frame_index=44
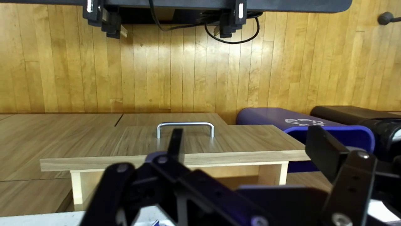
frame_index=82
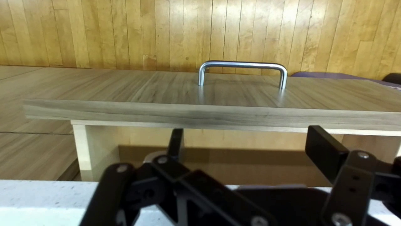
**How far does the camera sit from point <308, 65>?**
Approximately 100.5 cm.

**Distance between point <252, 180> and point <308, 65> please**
About 80.4 cm.

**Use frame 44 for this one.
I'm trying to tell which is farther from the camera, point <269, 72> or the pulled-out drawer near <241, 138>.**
Farther: point <269, 72>

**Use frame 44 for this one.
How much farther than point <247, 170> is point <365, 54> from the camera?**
Around 77.0 cm deeper.

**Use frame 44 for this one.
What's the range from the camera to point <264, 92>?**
About 122.2 cm from the camera.

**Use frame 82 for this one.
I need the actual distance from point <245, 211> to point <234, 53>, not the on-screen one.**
The distance is about 95.9 cm.

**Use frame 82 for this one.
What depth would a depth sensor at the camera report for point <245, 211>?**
Maybe 7.2 cm.

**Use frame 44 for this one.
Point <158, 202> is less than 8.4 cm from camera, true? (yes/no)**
No.

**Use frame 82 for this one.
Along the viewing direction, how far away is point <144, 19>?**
Maybe 93.1 cm.

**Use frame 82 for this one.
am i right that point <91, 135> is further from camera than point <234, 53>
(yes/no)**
No.

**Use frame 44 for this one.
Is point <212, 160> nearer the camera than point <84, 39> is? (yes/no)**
Yes.

